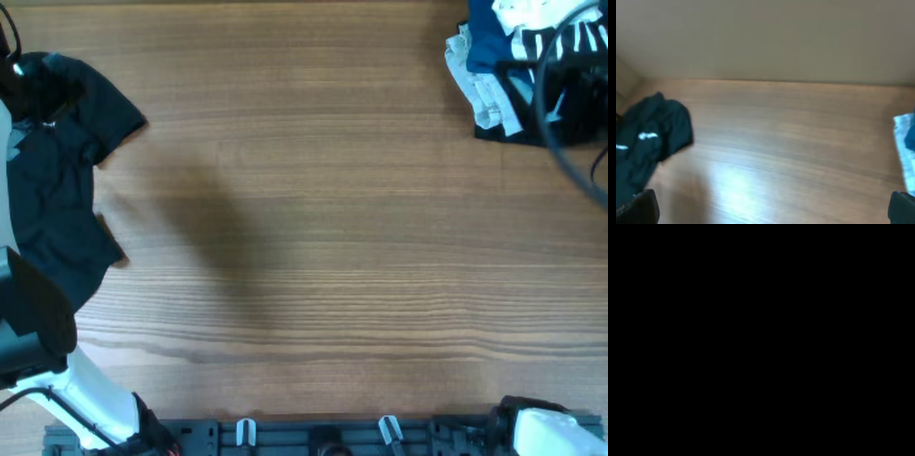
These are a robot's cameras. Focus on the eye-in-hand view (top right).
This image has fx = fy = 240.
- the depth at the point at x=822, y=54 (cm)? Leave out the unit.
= 55.1
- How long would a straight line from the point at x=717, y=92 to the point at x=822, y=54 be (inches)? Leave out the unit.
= 15.3
